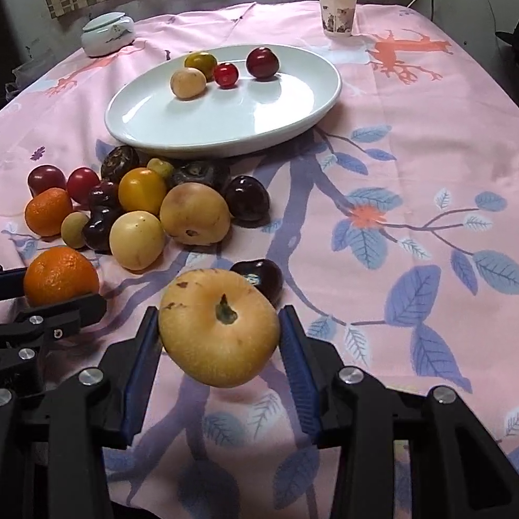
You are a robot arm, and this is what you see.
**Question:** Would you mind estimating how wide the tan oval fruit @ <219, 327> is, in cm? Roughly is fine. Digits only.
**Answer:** 5

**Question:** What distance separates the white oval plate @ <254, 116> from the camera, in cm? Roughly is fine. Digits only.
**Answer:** 31

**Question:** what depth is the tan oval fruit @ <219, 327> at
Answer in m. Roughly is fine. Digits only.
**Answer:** 0.11

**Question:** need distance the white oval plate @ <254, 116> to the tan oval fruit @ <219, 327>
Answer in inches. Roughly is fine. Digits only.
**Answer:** 10

